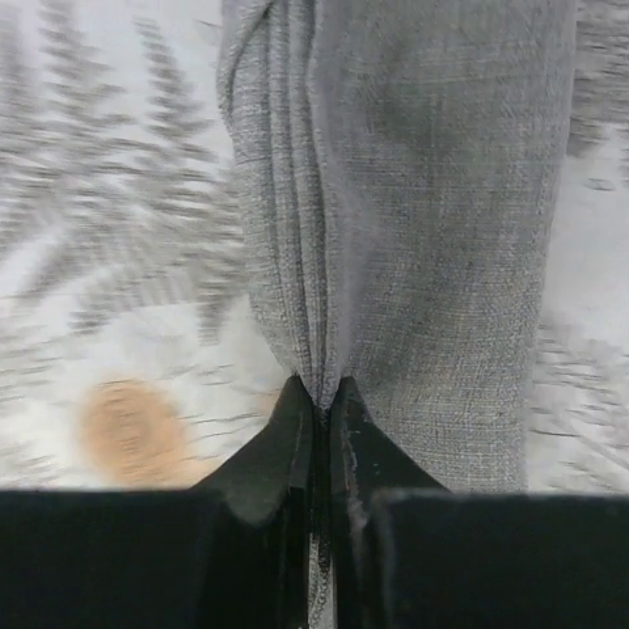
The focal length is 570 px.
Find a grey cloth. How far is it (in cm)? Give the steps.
Pixel: (396, 98)
Opposite edges: (247, 236), (545, 245)
Size in pixels = sqrt((545 - 247)^2 + (245 - 236)^2) = 298 px
Actual size ≈ 8.0 cm
Depth = focal length * actual size / size in pixels = 570 * 8.0 / 298 = 15.3 cm
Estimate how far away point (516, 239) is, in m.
0.15
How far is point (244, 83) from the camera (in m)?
0.13
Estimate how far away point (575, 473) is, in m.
0.17
